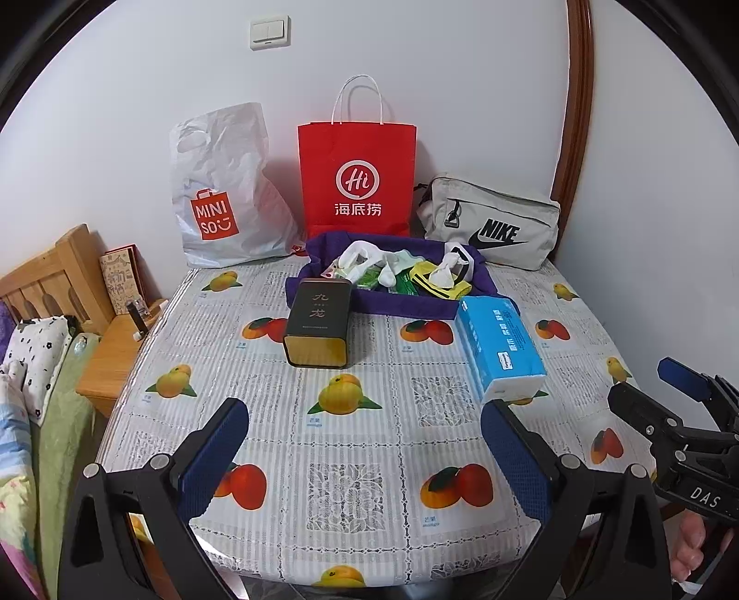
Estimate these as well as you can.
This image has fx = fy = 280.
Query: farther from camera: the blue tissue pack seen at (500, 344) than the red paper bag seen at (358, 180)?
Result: No
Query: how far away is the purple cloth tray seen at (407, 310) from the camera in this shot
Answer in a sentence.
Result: The purple cloth tray seen at (407, 310) lies at roughly 449 mm from the camera.
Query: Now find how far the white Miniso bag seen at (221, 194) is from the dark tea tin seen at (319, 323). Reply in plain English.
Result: Straight-line distance, the dark tea tin seen at (319, 323) to the white Miniso bag seen at (221, 194): 306 mm.
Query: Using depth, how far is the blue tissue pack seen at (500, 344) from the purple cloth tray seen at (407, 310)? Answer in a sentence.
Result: Taking depth into account, the blue tissue pack seen at (500, 344) and the purple cloth tray seen at (407, 310) are 163 mm apart.
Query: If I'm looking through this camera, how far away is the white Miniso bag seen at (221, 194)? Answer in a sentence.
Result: The distance between the lens and the white Miniso bag seen at (221, 194) is 419 mm.
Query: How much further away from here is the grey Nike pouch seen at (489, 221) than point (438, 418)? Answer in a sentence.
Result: From the viewpoint, the grey Nike pouch seen at (489, 221) is farther than point (438, 418) by approximately 228 mm.
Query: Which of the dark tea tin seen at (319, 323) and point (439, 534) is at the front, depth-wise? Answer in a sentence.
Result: Between point (439, 534) and the dark tea tin seen at (319, 323), the nearer to the camera turns out to be point (439, 534).
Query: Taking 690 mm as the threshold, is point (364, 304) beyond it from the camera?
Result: No
